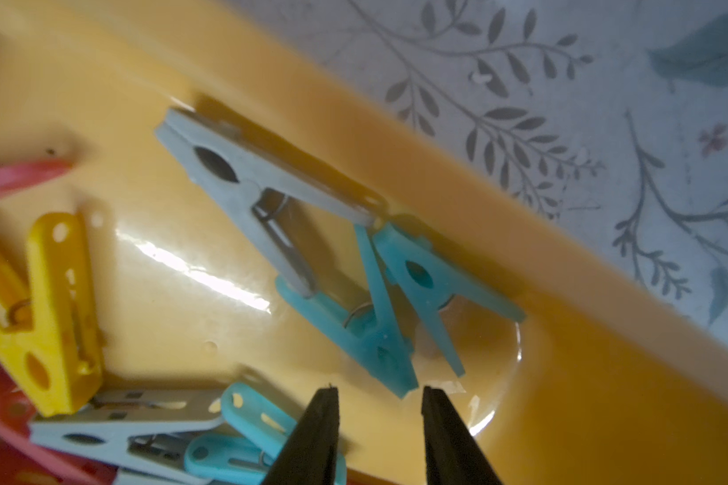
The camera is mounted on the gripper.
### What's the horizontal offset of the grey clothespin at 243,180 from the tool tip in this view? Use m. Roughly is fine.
Left 0.03m.

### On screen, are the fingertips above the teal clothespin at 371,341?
No.

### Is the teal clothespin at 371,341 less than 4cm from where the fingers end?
Yes.

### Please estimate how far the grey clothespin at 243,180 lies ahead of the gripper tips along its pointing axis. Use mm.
10mm.

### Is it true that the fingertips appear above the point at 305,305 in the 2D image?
No.

